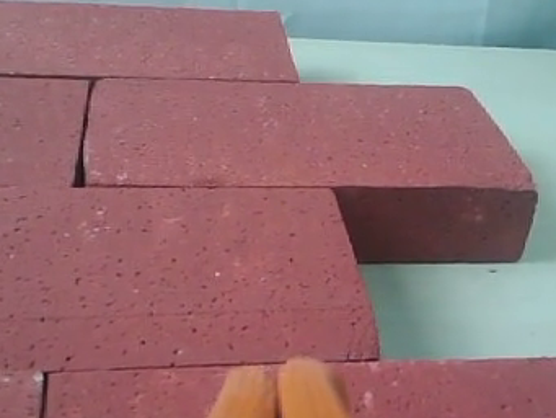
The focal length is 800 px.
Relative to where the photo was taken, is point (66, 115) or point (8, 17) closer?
point (66, 115)

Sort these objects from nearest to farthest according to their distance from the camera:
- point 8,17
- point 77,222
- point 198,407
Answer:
1. point 198,407
2. point 77,222
3. point 8,17

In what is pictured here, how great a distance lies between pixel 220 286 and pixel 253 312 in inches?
0.80

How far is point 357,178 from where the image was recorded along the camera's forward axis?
16.17 inches

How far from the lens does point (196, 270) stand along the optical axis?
0.34 m

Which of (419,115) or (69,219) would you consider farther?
(419,115)

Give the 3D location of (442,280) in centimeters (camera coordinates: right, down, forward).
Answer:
(8.8, 3.8, 43.0)

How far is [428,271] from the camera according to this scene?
435mm

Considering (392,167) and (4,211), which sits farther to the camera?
(392,167)

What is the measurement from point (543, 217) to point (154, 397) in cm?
29.7

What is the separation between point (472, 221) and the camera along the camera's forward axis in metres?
0.43

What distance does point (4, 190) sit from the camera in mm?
377

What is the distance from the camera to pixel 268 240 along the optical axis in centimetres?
36.0

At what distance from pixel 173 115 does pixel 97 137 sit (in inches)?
1.88

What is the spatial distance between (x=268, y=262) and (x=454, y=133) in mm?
168

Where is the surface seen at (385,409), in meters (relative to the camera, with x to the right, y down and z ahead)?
(0.038, 0.071, 0.285)

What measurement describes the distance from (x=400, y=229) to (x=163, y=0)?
36.6 cm

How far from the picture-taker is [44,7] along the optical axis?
0.56 meters

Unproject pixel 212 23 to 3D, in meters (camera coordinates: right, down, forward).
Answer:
(-0.046, -0.131, 0.569)

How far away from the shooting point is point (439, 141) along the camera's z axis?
1.477 feet

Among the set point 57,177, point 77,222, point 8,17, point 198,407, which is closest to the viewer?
point 198,407

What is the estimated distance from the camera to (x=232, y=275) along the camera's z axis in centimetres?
33.9

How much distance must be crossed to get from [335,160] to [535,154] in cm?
19.6
